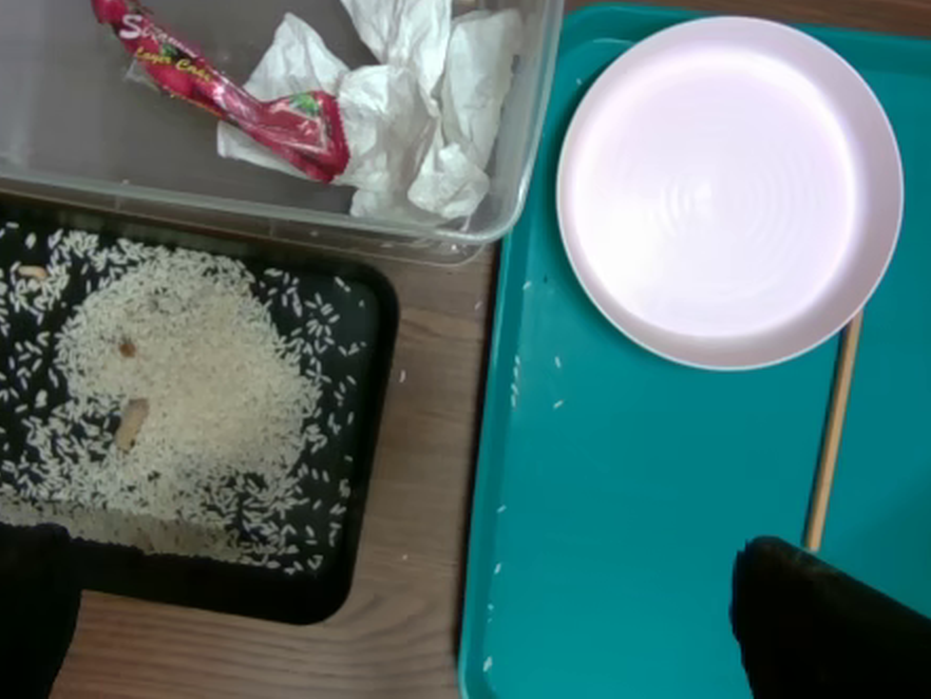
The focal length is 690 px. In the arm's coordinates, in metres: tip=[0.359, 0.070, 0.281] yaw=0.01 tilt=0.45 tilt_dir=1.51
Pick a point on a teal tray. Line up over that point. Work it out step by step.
Teal tray: at (634, 478)
Spot straight below the gripper: (389, 378)
Gap right in the image ≈ 0.138 m
Gap up in the image ≈ -0.055 m
Image right, in the arm's axes = (cos(yaw), sin(yaw)) = (cos(0.01), sin(0.01)) = (1.000, 0.010)
Image up, in the arm's axes = (-sin(yaw), cos(yaw)) = (-0.010, 1.000)
Move = gap right × image right + gap up × image up = 0.138 × (1.000, 0.010) + (-0.055) × (-0.010, 1.000) = (0.139, -0.054) m
Goal = tip + move = (0.359, 0.070) + (0.139, -0.054) = (0.498, 0.016) m
Length of the move = √(0.139² + (-0.054)²) = 0.149 m
Lined up before the move (within 0.02 m)? 0.149 ≥ 0.02, so no
